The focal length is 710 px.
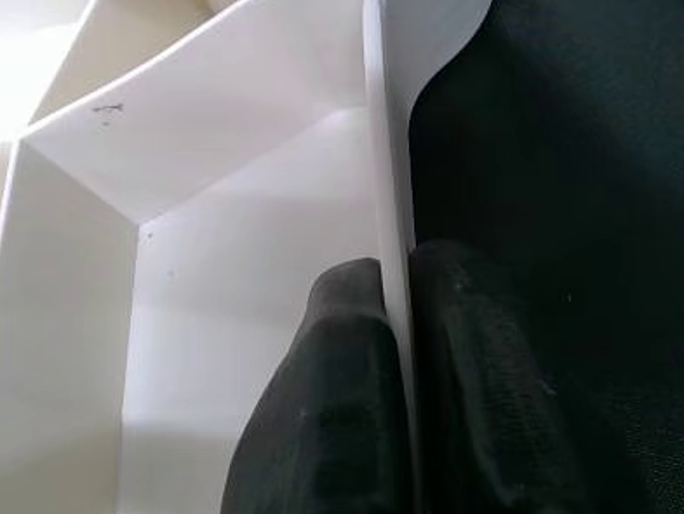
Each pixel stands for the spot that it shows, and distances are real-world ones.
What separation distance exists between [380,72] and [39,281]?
67mm

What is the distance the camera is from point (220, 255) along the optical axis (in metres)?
0.135

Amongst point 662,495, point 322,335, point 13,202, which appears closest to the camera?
point 322,335

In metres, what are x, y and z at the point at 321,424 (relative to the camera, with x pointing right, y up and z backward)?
(-0.002, -0.014, -0.059)

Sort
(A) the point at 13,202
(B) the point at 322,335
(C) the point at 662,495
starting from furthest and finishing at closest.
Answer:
(A) the point at 13,202 → (C) the point at 662,495 → (B) the point at 322,335

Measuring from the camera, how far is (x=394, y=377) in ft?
0.211

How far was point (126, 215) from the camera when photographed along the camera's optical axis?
0.142 metres

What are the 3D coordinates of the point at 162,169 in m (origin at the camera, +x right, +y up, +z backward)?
(-0.034, 0.017, -0.135)

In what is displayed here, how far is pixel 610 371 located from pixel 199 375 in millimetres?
71

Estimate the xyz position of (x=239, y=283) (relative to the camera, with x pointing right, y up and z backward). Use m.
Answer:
(-0.019, -0.005, -0.132)

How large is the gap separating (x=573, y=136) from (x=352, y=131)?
4.0cm

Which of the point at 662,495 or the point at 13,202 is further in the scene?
the point at 13,202

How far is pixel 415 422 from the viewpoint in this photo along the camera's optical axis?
72 millimetres

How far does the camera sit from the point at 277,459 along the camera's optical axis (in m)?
0.060

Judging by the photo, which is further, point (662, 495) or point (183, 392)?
point (183, 392)

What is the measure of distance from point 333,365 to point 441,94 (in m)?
0.077

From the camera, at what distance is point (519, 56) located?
0.126m

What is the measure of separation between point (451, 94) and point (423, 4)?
0.023m

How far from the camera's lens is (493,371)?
0.065 meters

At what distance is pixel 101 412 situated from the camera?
12.7 centimetres

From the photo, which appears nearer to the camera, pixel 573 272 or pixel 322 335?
pixel 322 335

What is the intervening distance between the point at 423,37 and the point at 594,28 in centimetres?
3.6

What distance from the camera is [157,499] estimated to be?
121 millimetres
